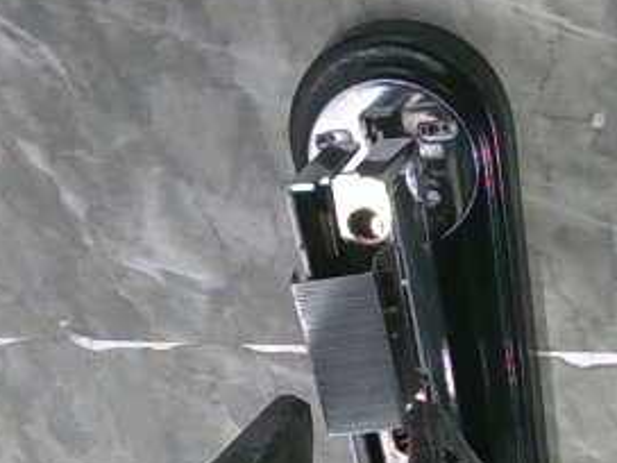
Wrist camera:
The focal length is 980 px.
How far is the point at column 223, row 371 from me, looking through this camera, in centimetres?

20.1 cm

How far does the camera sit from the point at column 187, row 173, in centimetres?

18.5 cm

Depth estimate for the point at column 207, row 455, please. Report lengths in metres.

0.212 m

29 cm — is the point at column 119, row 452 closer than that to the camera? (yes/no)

Yes

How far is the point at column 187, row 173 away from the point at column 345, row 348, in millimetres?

59 mm

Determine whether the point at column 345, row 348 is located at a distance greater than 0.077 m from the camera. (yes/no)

Yes

